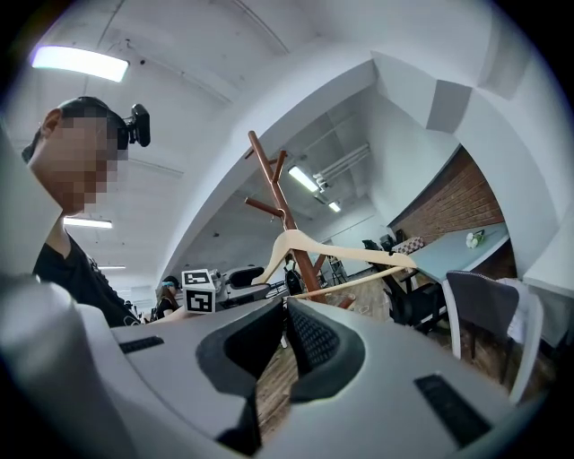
Using depth, how far is the spot at (306, 142) from the rack at (273, 193)? (in feet) Leave out the unit.
8
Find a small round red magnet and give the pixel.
not in this picture
Estimate the camera's range to the spot at (386, 206). (in feet) Leave out the unit.
11
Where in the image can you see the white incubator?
can't see any white incubator
How far off is the spot at (367, 298) from whoever took this picture? (in feet) Leave out the unit.
8
